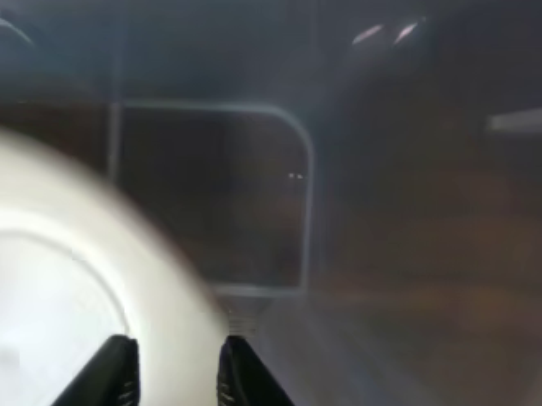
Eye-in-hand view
- The spot at (246, 179) — depth? Round it. Tell me briefly.
- 20 cm, roughly.
- How far into the scene is the spot at (262, 100), counting from the camera? Round it. Tell me briefly.
- Maybe 20 cm.
- Compute the norm of the vector from the spot at (113, 35) to the spot at (346, 149). Round it. Tell me briefly.
- About 10 cm, straight-line.
- How much distance separates the camera from the spot at (346, 149)? Round it. Tell me briefly.
- Approximately 21 cm.
